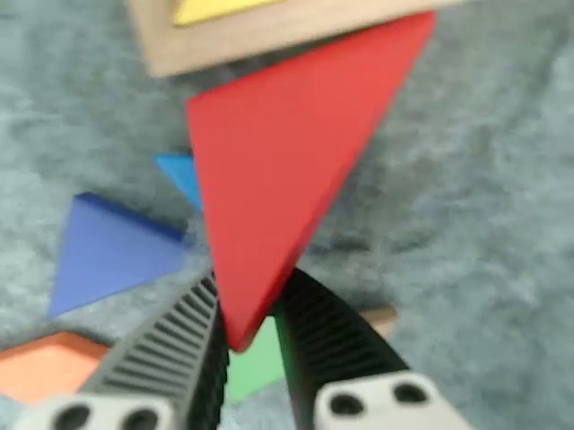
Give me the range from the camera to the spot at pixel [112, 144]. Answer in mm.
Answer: Depth: 127 millimetres.
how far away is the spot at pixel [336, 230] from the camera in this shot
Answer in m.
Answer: Close to 0.129 metres.
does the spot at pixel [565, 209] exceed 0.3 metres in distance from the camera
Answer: no
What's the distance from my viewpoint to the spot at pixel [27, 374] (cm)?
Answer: Looks like 15.2 centimetres.
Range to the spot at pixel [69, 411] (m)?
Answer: That's 0.069 metres.
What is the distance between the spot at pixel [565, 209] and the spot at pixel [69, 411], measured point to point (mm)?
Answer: About 139 millimetres, straight-line.
